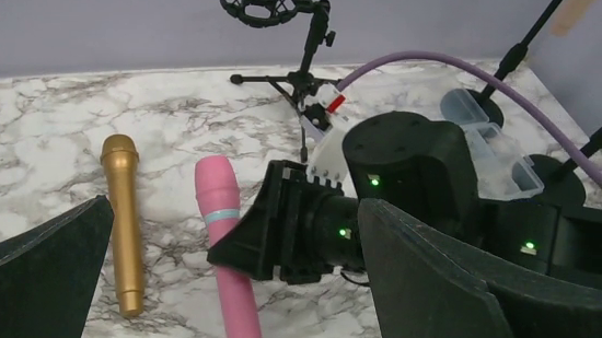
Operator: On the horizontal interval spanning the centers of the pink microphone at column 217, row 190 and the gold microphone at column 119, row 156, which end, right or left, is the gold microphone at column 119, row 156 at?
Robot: left
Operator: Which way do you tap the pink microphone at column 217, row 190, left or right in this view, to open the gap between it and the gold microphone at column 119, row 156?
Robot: right
